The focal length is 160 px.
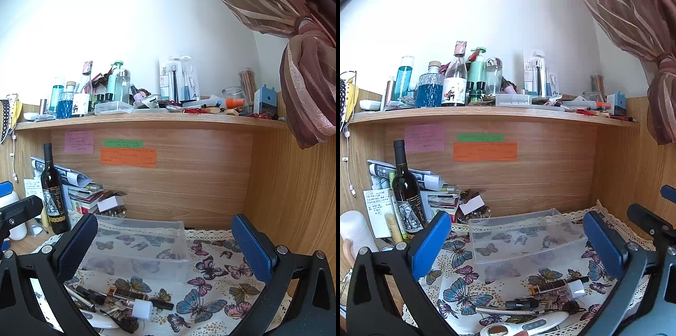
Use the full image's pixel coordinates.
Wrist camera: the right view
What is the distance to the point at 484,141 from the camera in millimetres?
492

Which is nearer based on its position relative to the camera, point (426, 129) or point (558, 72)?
point (426, 129)

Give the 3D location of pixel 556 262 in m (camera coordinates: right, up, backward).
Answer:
(0.108, -0.218, -0.307)

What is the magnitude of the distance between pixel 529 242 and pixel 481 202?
0.178m

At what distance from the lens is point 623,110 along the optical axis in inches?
14.58

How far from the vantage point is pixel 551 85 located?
1.466 ft

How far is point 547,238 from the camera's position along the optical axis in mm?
421

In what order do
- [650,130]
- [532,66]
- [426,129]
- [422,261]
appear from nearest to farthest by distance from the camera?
[422,261], [650,130], [532,66], [426,129]

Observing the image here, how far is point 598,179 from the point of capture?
0.541 metres

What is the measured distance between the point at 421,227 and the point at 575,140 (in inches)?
22.17

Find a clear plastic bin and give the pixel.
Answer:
[525, 234]

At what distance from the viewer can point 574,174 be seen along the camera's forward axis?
57.0 centimetres

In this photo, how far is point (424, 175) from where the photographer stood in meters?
0.364

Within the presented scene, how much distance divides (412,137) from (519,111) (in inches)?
14.76

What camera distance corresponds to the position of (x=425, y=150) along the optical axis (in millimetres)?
465

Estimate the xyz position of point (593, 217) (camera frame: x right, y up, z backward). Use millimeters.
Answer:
(56, -33, -91)

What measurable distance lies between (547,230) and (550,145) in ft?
0.933

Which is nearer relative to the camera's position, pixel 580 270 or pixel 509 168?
pixel 580 270
